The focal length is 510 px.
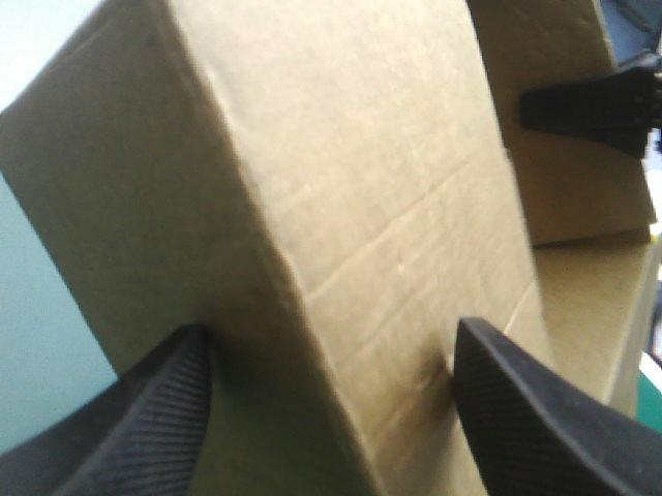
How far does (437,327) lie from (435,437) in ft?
0.086

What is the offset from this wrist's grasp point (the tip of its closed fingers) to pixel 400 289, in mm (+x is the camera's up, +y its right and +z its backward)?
(15, 16, -1)

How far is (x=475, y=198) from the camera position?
16.8 centimetres

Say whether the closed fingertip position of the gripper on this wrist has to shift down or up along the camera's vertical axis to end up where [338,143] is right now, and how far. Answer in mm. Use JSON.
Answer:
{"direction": "up", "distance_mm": 49}

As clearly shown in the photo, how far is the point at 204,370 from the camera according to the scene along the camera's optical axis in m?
0.112

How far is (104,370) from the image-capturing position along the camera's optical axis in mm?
419

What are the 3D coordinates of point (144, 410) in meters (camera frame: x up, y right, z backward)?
(-0.030, -0.029, -0.083)

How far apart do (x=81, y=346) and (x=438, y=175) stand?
0.379 m

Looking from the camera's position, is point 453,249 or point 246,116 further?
point 453,249

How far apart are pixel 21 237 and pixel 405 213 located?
0.442 m

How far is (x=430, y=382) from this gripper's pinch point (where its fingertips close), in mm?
25

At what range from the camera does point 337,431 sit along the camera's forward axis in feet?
0.330

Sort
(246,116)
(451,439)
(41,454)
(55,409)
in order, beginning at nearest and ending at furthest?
(41,454), (246,116), (451,439), (55,409)

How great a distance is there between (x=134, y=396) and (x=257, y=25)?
70 millimetres

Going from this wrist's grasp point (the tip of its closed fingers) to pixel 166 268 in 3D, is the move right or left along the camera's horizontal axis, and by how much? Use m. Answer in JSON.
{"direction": "left", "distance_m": 0.039}

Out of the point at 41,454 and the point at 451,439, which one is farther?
the point at 451,439

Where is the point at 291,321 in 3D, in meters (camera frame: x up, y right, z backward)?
(-0.019, -0.007, -0.096)

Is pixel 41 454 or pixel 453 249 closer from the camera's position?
pixel 41 454

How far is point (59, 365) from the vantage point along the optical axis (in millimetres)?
408

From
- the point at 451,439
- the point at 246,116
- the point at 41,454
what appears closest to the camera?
the point at 41,454

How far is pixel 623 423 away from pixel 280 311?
0.187ft

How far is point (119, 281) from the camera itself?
13.8cm

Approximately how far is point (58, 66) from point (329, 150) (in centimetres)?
6.2

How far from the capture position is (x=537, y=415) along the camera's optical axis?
0.254 feet

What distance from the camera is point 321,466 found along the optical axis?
0.109 metres

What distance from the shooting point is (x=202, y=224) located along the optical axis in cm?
10.1

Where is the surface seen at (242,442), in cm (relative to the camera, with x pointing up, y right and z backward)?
(-5.5, -2.1, -12.8)
